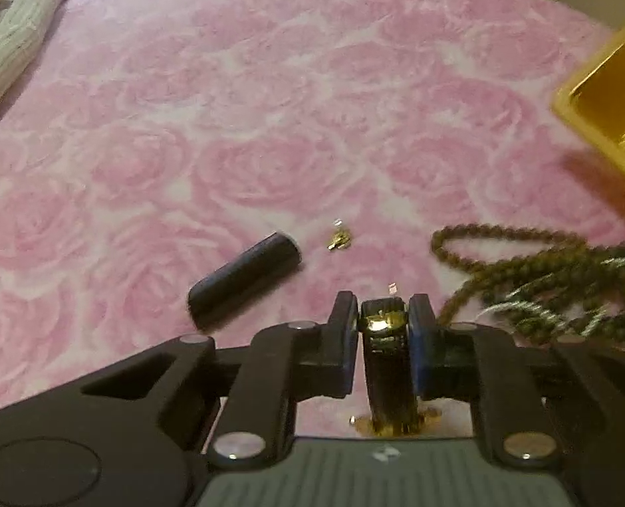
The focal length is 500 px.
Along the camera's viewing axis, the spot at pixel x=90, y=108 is fifty-two centimetres out.
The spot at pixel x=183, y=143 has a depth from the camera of forty-three centimetres.
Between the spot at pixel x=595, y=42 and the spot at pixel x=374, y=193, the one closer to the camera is the spot at pixel x=374, y=193.
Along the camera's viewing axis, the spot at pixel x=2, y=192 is forty centimetres out.
